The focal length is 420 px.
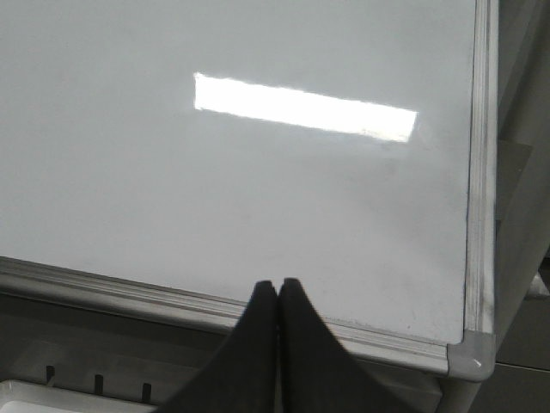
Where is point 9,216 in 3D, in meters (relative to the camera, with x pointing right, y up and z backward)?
(-0.178, -0.013, -0.282)

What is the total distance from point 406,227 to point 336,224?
0.164 ft

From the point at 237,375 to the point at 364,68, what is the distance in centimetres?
31.8

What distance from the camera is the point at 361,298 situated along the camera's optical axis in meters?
0.283

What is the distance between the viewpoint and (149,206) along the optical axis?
0.957 feet

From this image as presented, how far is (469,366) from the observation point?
0.869 ft

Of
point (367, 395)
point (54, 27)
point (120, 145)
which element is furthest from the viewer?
point (54, 27)

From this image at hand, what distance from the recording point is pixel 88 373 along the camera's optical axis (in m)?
0.354

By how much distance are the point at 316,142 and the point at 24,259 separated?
215 millimetres

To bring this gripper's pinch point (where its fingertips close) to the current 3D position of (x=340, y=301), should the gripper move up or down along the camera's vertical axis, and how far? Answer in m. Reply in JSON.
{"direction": "down", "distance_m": 0.038}

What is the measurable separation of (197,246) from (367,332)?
0.412 feet

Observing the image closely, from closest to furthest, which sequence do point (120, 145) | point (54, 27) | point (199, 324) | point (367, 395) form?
point (367, 395) < point (199, 324) < point (120, 145) < point (54, 27)

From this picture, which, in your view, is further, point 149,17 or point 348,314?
point 149,17

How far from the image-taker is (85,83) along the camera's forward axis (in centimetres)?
31.6

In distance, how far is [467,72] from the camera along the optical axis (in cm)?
34.5

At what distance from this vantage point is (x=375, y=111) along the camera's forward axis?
1.091 ft

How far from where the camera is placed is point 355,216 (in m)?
0.302

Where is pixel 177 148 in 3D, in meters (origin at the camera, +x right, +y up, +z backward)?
(-0.073, 0.036, -0.306)

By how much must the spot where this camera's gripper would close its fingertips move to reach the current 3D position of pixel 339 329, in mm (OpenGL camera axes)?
(39, -53, -156)

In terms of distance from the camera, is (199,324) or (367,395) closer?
(367,395)

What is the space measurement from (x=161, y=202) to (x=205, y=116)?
0.241ft

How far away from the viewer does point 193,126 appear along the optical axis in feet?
1.025

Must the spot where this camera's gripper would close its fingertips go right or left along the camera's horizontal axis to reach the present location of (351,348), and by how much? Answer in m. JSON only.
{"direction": "right", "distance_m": 0.046}

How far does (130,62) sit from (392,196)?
0.223 metres

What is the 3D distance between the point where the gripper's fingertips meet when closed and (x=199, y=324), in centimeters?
16.6

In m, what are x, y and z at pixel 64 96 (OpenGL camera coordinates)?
(-0.156, 0.074, -0.311)

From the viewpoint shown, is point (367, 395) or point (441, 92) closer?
point (367, 395)
